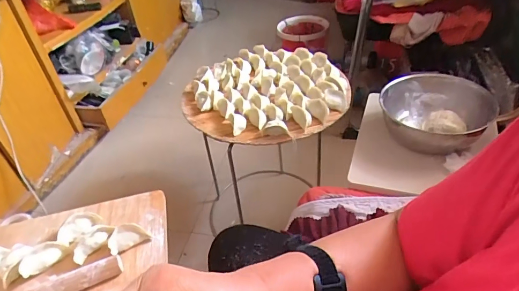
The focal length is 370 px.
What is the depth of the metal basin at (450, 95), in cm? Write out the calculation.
Opposite edges: (380, 107), (498, 107)
True size ≈ 25.8 cm
Size in the image = 498 − 380 = 118 px
Depth = focal length × true size / size in the image = 370 × 25.8 / 118 = 80.9 cm
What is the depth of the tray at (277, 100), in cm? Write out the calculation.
Opposite edges: (183, 93), (351, 94)
True size ≈ 41.6 cm
Size in the image = √((351 − 183)² + (94 − 93)²) = 168 px
Depth = focal length × true size / size in the image = 370 × 41.6 / 168 = 91.6 cm
